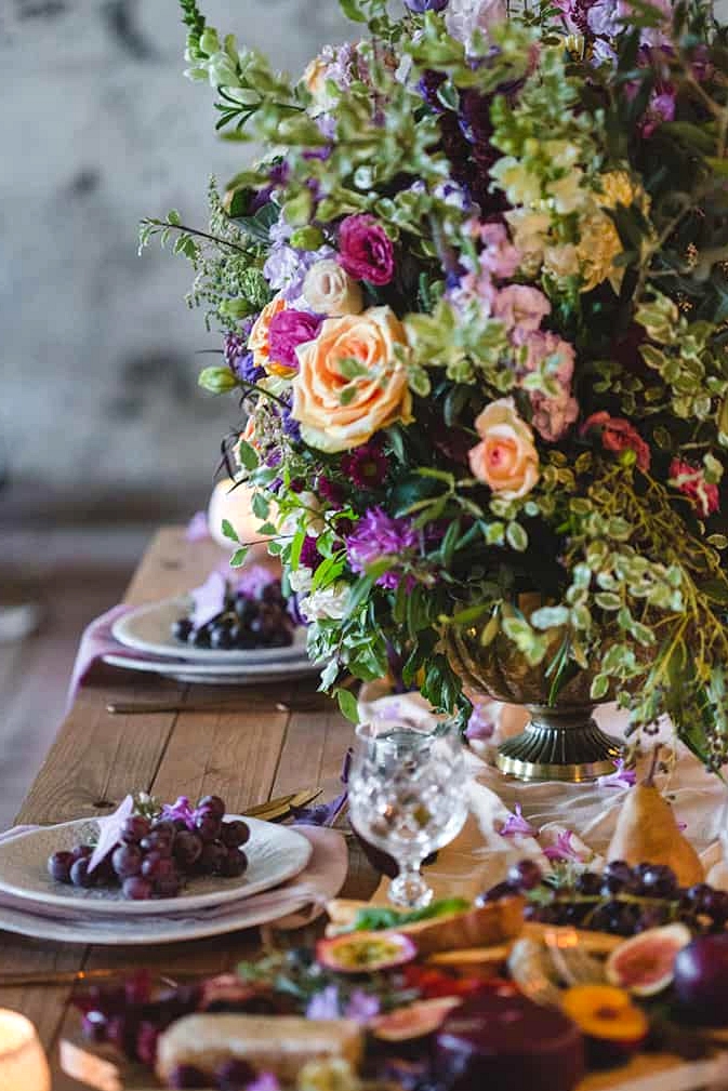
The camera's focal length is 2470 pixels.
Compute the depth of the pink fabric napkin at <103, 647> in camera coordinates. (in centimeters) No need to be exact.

Depth: 280 cm.

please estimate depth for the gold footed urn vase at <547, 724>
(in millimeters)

2304 mm from the camera.

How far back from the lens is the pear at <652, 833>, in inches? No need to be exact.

76 in from the camera.

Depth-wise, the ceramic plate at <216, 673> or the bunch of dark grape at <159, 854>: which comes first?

The bunch of dark grape, it seems.

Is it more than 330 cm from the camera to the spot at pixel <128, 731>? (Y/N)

N

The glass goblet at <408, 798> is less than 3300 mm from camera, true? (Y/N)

Y

